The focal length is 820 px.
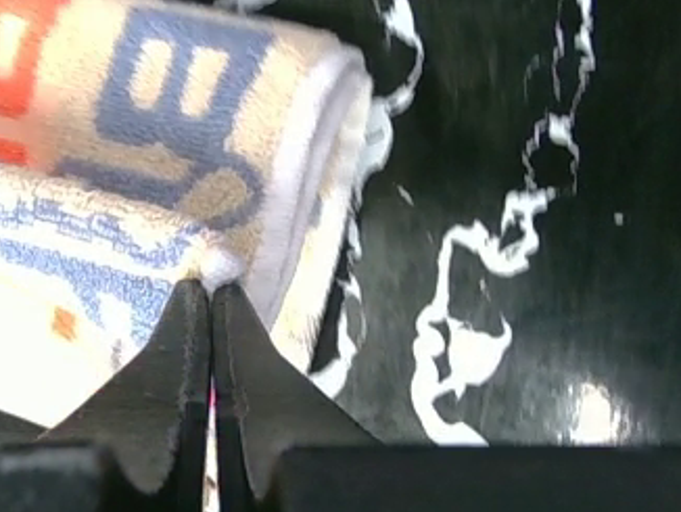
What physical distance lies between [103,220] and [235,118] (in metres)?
0.040

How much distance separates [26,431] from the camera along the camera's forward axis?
0.273m

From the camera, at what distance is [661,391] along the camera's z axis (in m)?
0.204

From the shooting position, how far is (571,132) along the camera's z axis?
19.5cm

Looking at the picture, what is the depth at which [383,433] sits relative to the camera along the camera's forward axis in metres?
0.229

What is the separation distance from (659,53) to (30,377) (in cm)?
18.8

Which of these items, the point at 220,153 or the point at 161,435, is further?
the point at 220,153

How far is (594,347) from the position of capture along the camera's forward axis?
206mm

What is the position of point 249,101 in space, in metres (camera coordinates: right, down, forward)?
(-0.019, -0.033, 0.173)

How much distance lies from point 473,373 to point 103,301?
103 mm

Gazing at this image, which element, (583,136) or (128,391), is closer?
(128,391)

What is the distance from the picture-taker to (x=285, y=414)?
3.44 inches

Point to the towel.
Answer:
[7, 149]

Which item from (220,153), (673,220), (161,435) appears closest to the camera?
(161,435)

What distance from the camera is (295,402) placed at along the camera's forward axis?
92 millimetres

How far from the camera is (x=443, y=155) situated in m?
0.205

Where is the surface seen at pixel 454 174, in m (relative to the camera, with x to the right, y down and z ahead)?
(0.027, -0.020, 0.205)

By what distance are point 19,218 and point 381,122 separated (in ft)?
0.309
